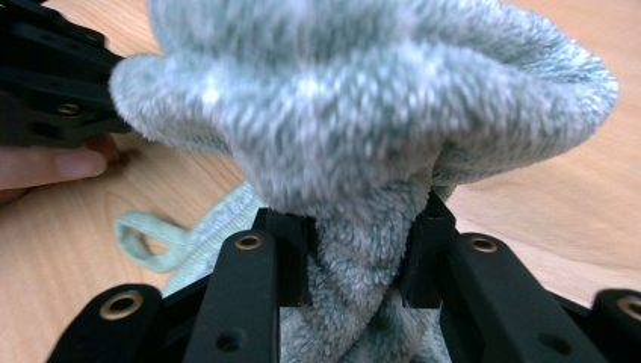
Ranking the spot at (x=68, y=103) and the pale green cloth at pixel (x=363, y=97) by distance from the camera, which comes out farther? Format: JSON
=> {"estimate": "spot at (x=68, y=103)"}
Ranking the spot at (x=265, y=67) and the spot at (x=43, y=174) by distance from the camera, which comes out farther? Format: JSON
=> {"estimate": "spot at (x=43, y=174)"}
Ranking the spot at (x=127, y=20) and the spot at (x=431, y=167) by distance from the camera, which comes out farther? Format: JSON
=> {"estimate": "spot at (x=127, y=20)"}
